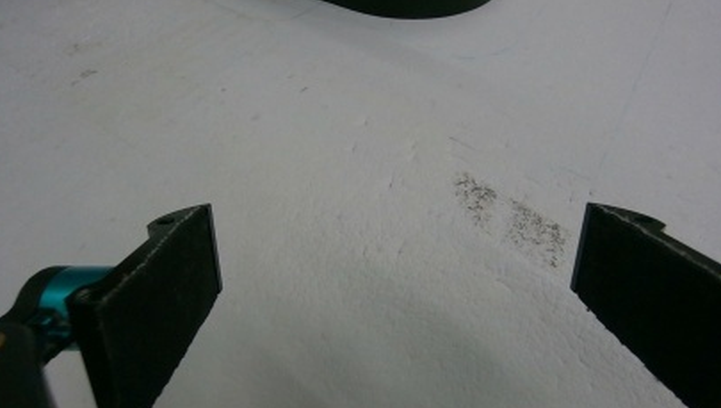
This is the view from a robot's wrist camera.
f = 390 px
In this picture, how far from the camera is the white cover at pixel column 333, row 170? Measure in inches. 6.9
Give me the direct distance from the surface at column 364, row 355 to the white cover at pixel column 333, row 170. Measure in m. 0.082
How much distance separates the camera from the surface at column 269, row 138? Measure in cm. 18.7
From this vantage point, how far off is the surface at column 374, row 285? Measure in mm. 141
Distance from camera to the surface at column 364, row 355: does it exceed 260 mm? No
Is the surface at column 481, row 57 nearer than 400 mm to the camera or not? Yes
